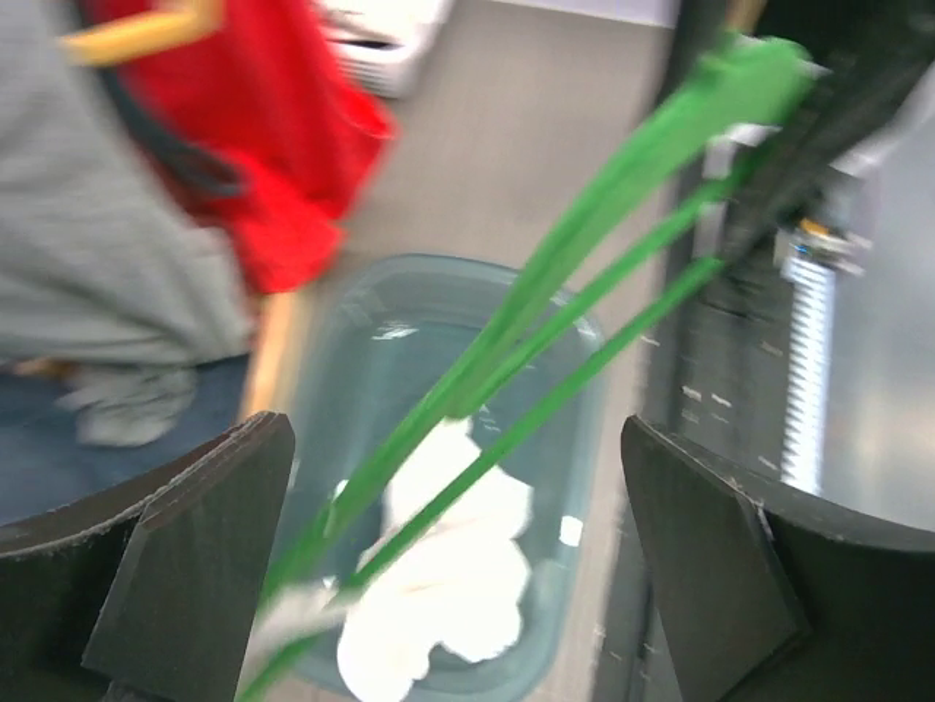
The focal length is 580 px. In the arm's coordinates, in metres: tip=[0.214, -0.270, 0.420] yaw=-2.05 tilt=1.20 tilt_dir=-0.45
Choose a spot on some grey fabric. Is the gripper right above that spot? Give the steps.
Grey fabric: at (114, 288)
Where the gripper would land: (489, 510)
Offset right in the picture ≈ -0.232 m
Offset up in the picture ≈ 0.125 m
Picture right, in the arm's axes = (cos(yaw), sin(yaw)) = (cos(-2.05), sin(-2.05)) = (-0.461, -0.887)
Picture up, in the arm's axes = (-sin(yaw), cos(yaw)) = (0.887, -0.461)
Move = offset right × picture right + offset up × picture up = -0.232 × (-0.461, -0.887) + 0.125 × (0.887, -0.461) = (0.218, 0.148) m
Target = tip + move = (0.214, -0.270) + (0.218, 0.148) = (0.432, -0.122) m
Distance to move = √(0.218² + 0.148²) = 0.263 m
Lined up (within 0.02 m)? 0.263 ≥ 0.02, so no
